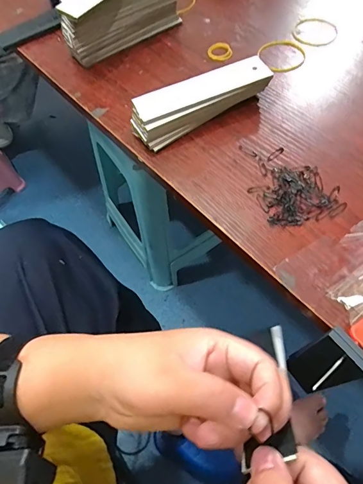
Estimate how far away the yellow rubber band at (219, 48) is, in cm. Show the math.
Edge pixels: (206, 52), (232, 52)
Actual span ≈ 2.7 cm
Span in the image = 232 - 206 = 26 px
Focal length ≈ 380 px
Depth = focal length × actual span / span in the image = 380 × 2.7 / 26 = 39.5 cm
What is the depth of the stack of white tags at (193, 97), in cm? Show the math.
Edge pixels: (133, 132), (261, 59)
Actual span ≈ 13.6 cm
Span in the image = √((261 - 133)² + (132 - 59)²) = 147 px
Depth = focal length × actual span / span in the image = 380 × 13.6 / 147 = 35.2 cm
